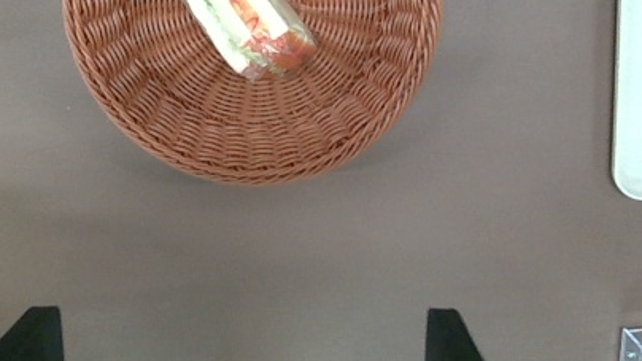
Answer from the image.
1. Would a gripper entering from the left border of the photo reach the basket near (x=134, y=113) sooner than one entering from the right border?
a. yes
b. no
a
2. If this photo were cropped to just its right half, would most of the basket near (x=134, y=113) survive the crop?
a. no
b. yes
a
